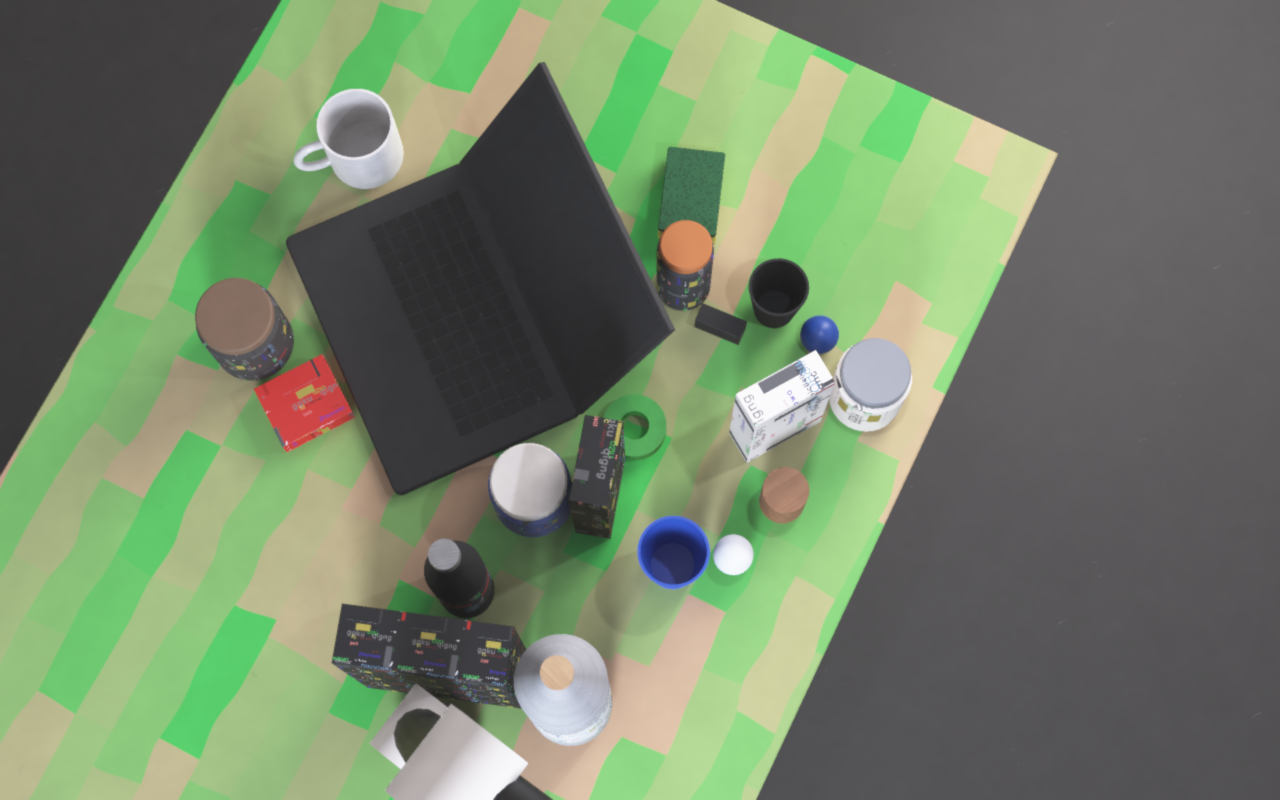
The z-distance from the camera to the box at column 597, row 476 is 6.1 feet.
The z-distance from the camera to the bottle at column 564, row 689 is 5.5 feet.
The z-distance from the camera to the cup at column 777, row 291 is 6.8 feet.
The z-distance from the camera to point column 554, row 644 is 5.7 feet.
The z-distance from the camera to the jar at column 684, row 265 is 6.4 feet.
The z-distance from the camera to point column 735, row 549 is 6.4 feet.
